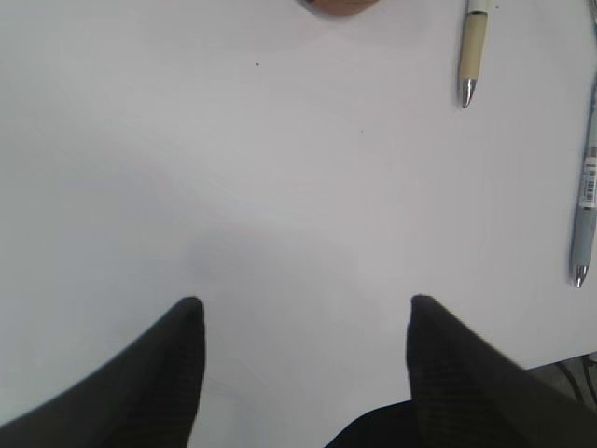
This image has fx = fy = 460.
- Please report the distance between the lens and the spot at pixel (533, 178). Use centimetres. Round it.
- Approx. 30 centimetres
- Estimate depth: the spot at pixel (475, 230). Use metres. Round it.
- Approx. 0.30 metres
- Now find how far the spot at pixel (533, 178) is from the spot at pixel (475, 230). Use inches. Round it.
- Approx. 2 inches
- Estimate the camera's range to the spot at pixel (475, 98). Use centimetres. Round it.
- Approx. 29 centimetres
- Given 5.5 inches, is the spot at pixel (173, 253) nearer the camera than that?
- No
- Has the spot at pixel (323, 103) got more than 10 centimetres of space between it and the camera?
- Yes
